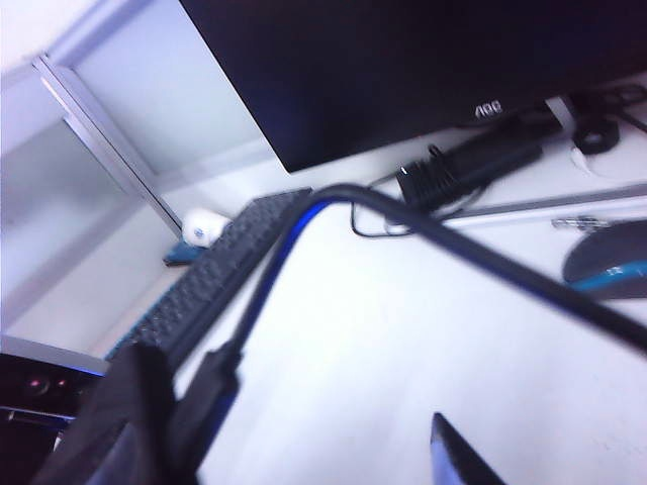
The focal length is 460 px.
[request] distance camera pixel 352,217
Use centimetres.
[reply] 59.1 centimetres.
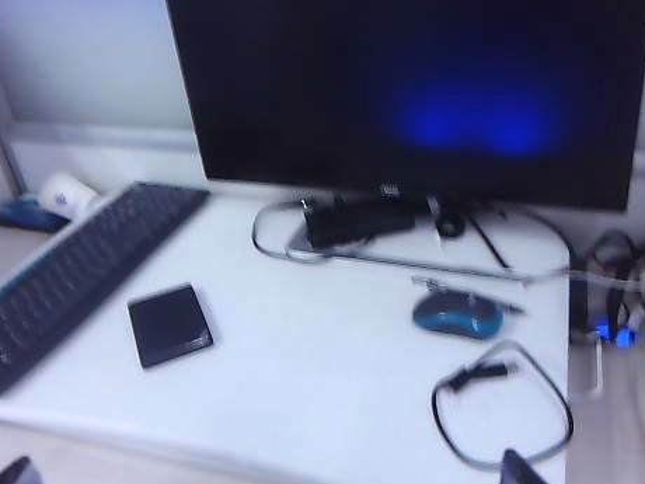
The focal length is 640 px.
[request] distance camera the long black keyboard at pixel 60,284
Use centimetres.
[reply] 82.4 centimetres.
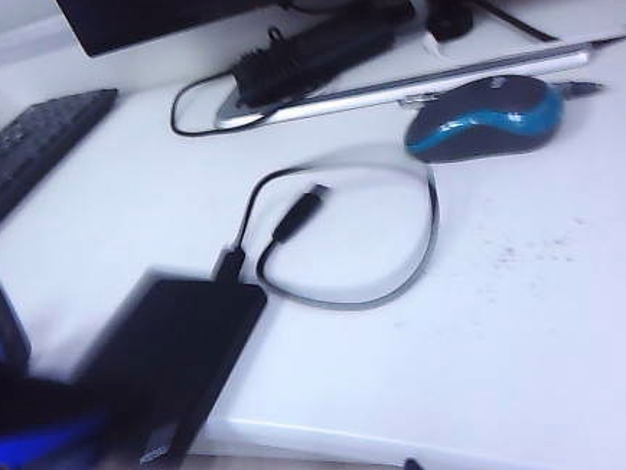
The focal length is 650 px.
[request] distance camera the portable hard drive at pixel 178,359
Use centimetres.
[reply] 34.7 centimetres.
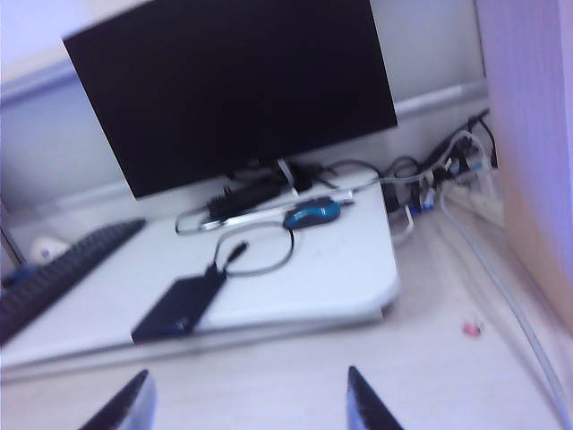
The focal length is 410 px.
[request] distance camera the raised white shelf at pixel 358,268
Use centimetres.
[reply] 48.2 centimetres.
